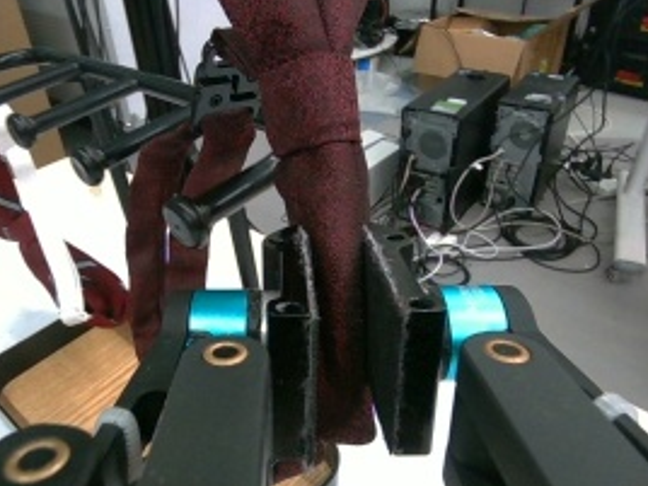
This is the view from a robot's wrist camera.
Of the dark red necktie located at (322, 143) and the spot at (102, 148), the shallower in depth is the dark red necktie located at (322, 143).
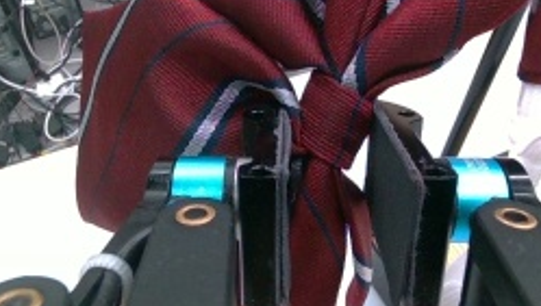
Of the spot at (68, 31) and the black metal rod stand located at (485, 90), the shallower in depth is the black metal rod stand located at (485, 90).
